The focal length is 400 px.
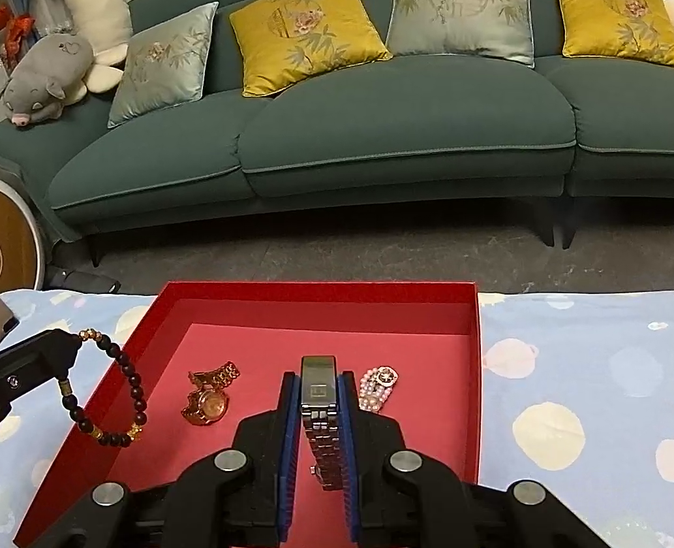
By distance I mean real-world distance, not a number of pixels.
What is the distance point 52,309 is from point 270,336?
31.8 cm

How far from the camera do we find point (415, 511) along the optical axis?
0.067 metres

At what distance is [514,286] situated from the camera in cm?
83.0

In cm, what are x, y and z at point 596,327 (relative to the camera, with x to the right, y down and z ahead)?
(19.1, 3.8, 24.9)

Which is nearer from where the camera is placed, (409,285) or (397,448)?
(397,448)

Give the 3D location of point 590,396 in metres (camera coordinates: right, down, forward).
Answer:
(0.164, 0.078, 0.212)

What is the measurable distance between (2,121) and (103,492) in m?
1.535

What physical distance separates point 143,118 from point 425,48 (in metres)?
0.872

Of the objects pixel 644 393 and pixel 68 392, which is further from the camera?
pixel 644 393

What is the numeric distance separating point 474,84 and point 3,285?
136.3 cm

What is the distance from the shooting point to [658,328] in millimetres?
231

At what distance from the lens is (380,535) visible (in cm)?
6.5

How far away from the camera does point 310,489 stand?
210mm

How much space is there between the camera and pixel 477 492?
6.8cm

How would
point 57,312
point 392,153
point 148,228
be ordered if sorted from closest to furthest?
point 57,312, point 392,153, point 148,228

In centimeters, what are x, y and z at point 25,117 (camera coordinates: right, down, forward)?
(-97.7, -50.4, 91.5)

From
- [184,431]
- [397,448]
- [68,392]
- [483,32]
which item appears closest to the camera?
[397,448]

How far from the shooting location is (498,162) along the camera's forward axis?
0.712m

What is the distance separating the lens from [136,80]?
1124mm

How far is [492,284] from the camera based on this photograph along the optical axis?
33.53 inches

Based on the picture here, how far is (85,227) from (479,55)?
4.142ft

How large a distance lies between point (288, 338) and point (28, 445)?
0.262 meters

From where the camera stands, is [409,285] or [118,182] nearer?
[409,285]
